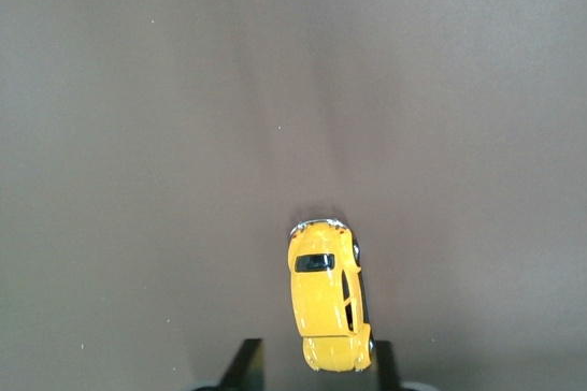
A ruler laid along the car would read about 4.0 inches.
The breadth of the car is about 1.8 inches.
